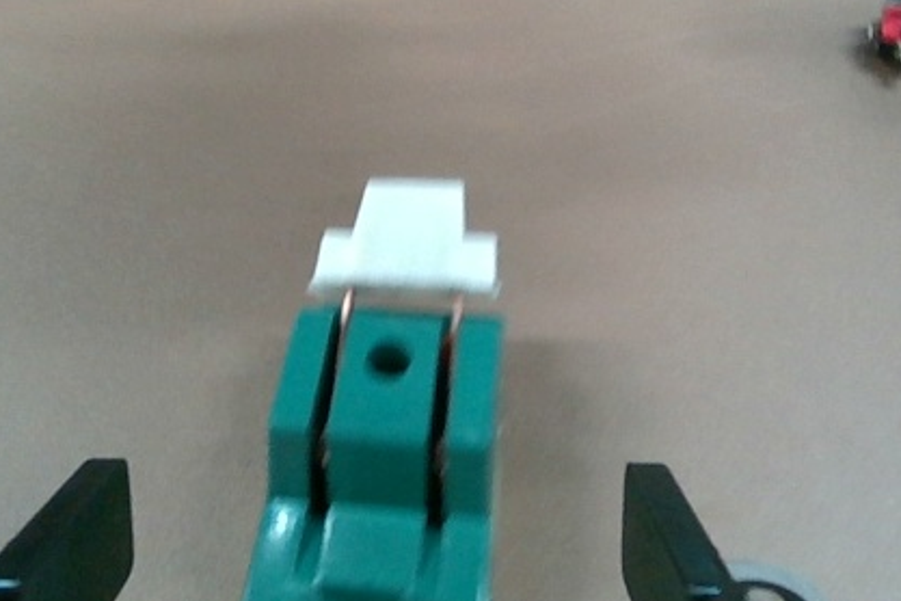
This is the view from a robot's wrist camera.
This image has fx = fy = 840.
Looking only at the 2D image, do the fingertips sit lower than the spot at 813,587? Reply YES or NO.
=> NO.
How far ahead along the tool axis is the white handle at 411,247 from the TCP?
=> 0.9 in.
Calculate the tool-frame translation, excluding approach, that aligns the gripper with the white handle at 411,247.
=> Right: 0.2 in / up: 1.9 in.
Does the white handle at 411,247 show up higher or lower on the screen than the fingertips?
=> Higher.
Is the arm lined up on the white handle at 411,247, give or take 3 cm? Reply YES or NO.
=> NO.
